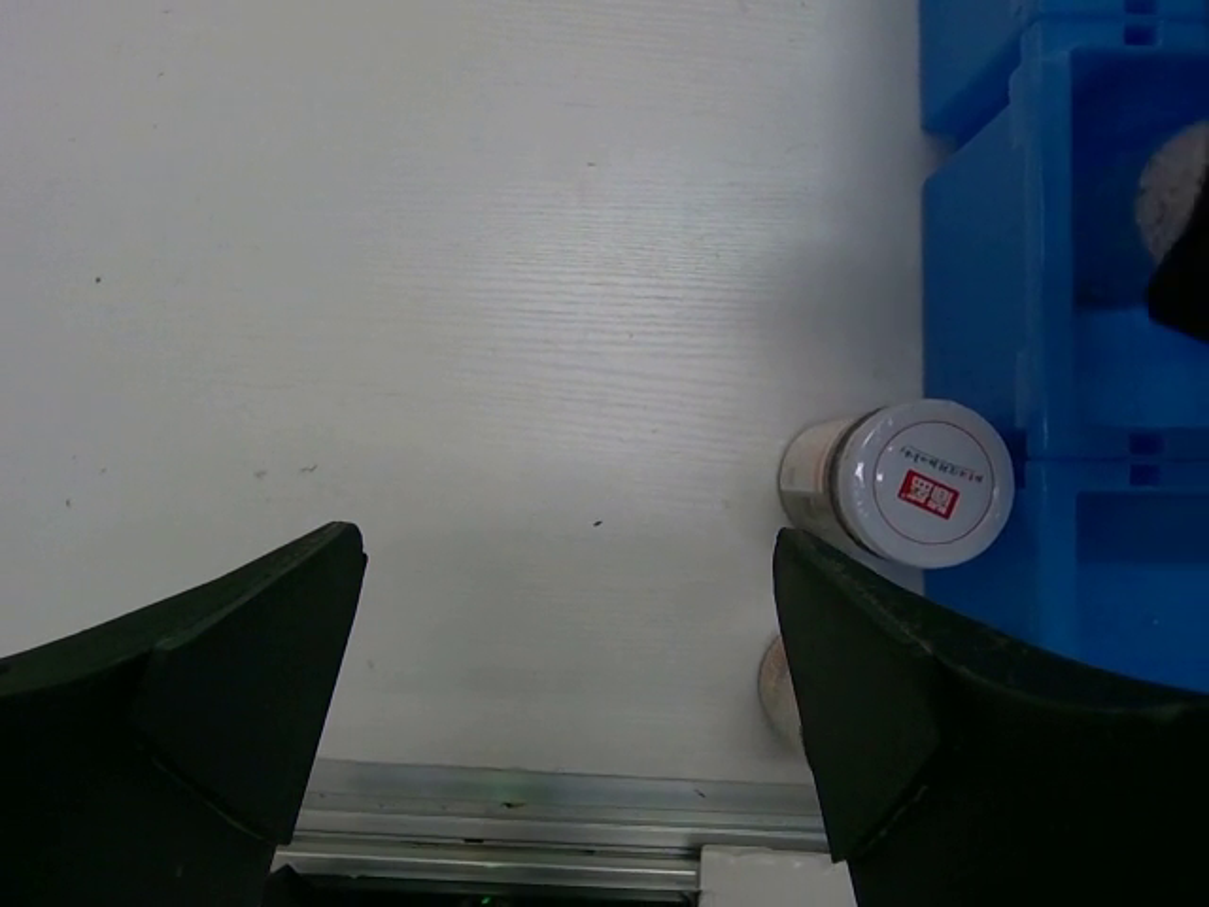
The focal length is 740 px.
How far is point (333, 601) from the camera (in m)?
0.14
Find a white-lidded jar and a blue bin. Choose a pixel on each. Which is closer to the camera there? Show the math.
White-lidded jar: pixel (909, 480), depth ≈ 26.4 cm
Blue bin: pixel (1130, 594), depth ≈ 35.7 cm
Comparison: 26.4 < 35.7
Answer: white-lidded jar
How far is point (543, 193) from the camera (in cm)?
36.0
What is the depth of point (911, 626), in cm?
9.2
